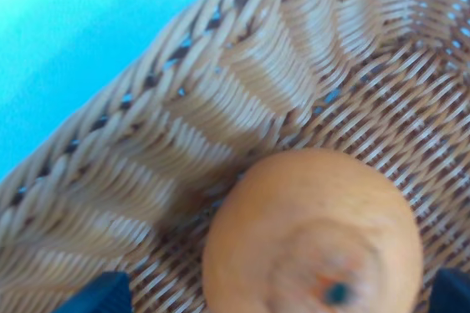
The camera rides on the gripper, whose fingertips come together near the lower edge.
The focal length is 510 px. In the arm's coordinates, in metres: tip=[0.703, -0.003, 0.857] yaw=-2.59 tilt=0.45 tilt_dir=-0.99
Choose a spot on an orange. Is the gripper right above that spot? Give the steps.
Orange: pixel (314, 259)
Spot straight below the gripper: (279, 287)
Error right in the picture ≈ 0.010 m
Error up in the picture ≈ 0.009 m
Picture right, in the arm's axes = (cos(yaw), sin(yaw)) = (cos(-2.59), sin(-2.59)) = (-0.852, -0.524)
Picture up, in the arm's axes = (-sin(yaw), cos(yaw)) = (0.524, -0.852)
Move = error right × picture right + error up × picture up = 0.010 × (-0.852, -0.524) + 0.009 × (0.524, -0.852) = (-0.004, -0.013) m
New position = tip + move = (0.703, -0.003) + (-0.004, -0.013) = (0.699, -0.016) m
Length of the move = √((-0.004)² + (-0.013)²) = 0.014 m
Lined up (within 0.02 m)? 0.014 < 0.02, so yes
